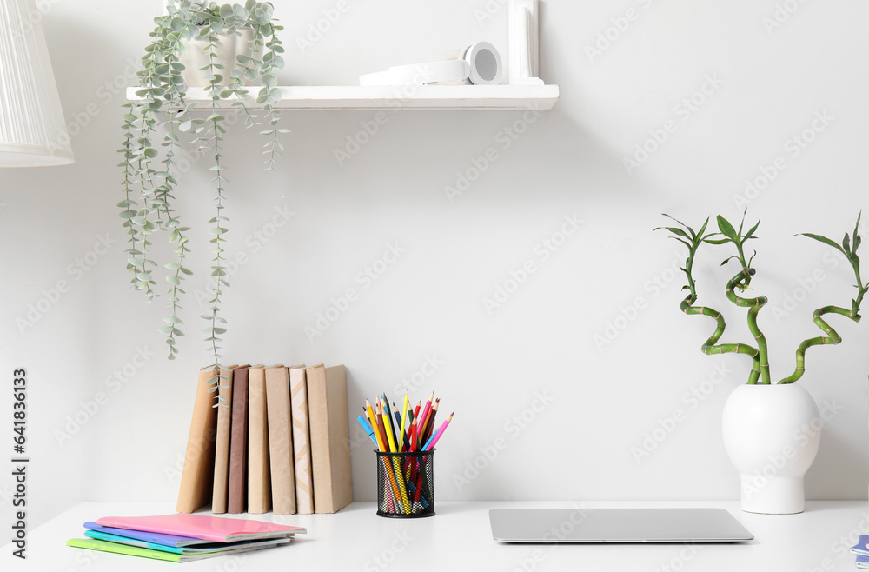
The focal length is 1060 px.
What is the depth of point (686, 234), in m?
1.56
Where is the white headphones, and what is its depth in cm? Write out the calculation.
Pixel: (446, 69)
Edge pixels: (359, 82), (500, 61)
Apparent size = sqrt((500 - 359)^2 + (82 - 61)^2) = 143 px
Real size ≈ 19.9 cm
Depth = focal length * real size / apparent size = 1060 * 19.9 / 143 = 147.5 cm
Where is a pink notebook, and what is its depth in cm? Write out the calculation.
Pixel: (202, 527)
Edge pixels: (96, 522), (303, 532)
Apparent size = sqrt((303 - 96)^2 + (532 - 522)^2) = 207 px
Real size ≈ 25.6 cm
Depth = focal length * real size / apparent size = 1060 * 25.6 / 207 = 131.1 cm
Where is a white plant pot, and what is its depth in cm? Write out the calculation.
Pixel: (771, 444)
Edge pixels: (769, 385), (774, 514)
Apparent size = sqrt((774 - 769)^2 + (514 - 385)^2) = 129 px
Real size ≈ 17.6 cm
Depth = focal length * real size / apparent size = 1060 * 17.6 / 129 = 144.6 cm
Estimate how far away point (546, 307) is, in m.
1.61
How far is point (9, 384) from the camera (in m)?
1.61
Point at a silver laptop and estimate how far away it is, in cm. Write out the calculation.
Pixel: (614, 524)
Edge pixels: (492, 524), (752, 535)
Apparent size = sqrt((752 - 492)^2 + (535 - 524)^2) = 260 px
Real size ≈ 34.1 cm
Depth = focal length * real size / apparent size = 1060 * 34.1 / 260 = 139.0 cm
